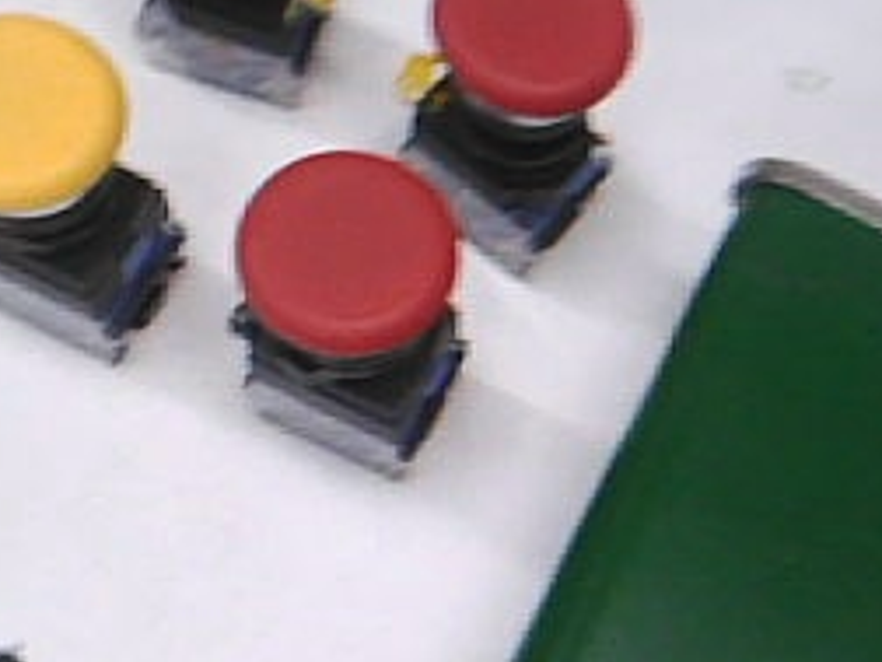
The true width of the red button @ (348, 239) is 3.7 centimetres.
